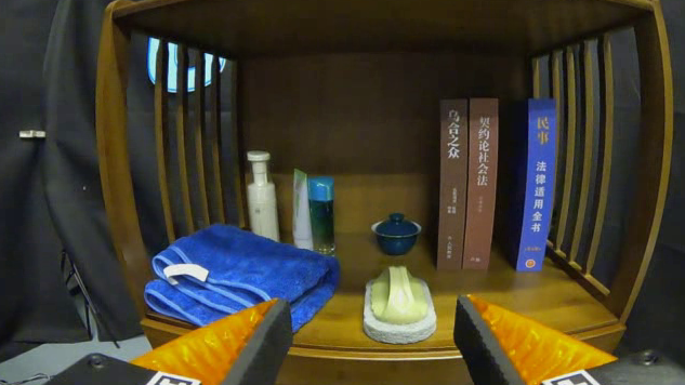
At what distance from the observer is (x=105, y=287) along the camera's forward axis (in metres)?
1.135

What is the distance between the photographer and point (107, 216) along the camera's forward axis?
12.04 inches

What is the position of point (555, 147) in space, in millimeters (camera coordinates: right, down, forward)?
(266, -60, 383)

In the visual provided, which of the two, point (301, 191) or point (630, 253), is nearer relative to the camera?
point (630, 253)

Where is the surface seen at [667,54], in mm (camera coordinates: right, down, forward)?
(287, -134, 190)

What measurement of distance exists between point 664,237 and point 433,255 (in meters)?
0.650

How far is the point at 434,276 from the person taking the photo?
45.6 centimetres

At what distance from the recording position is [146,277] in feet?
1.135

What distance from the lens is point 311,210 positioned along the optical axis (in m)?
0.523

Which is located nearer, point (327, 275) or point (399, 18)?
point (399, 18)

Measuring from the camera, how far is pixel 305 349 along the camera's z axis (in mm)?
315

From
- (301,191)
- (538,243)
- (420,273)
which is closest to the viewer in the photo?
(538,243)

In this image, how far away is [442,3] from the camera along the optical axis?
282mm

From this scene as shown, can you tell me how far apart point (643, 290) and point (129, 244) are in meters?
1.088

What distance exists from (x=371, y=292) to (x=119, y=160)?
313mm

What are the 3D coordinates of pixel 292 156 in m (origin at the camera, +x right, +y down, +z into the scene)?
(-0.089, -0.072, 0.620)

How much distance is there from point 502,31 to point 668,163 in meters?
0.272

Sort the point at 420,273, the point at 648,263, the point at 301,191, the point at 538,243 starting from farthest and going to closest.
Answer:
the point at 301,191 → the point at 420,273 → the point at 538,243 → the point at 648,263

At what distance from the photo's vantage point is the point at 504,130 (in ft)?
1.694

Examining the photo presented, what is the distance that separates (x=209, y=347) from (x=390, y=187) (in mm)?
528

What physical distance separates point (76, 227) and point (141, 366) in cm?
134.5

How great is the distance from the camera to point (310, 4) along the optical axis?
295mm
